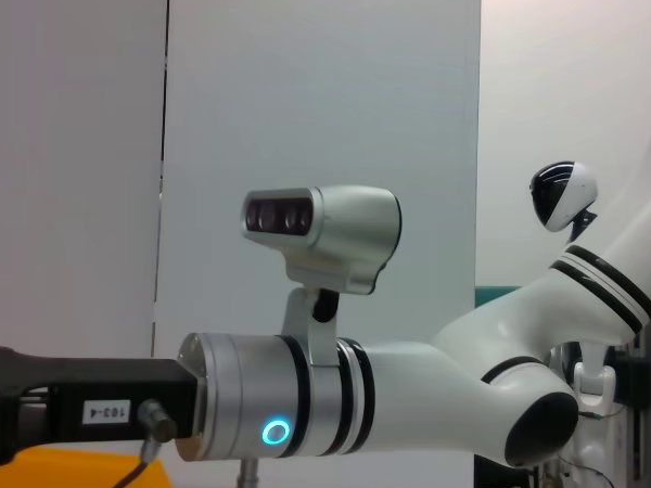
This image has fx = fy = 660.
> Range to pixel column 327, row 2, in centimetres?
about 81.9 cm
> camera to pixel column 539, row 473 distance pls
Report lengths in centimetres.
about 226.9 cm
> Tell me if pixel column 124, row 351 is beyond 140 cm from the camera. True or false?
false
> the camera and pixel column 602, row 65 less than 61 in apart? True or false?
false
